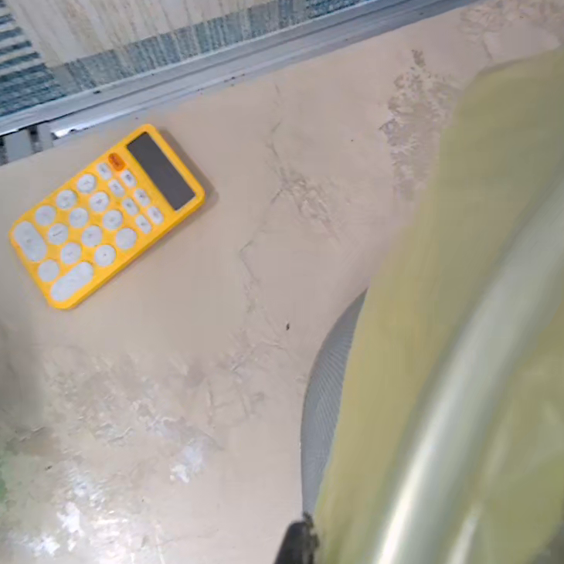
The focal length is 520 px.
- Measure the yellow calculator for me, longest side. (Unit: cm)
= 14.1
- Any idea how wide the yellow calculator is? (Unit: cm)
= 8.5
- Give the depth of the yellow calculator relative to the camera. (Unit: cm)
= 41.1
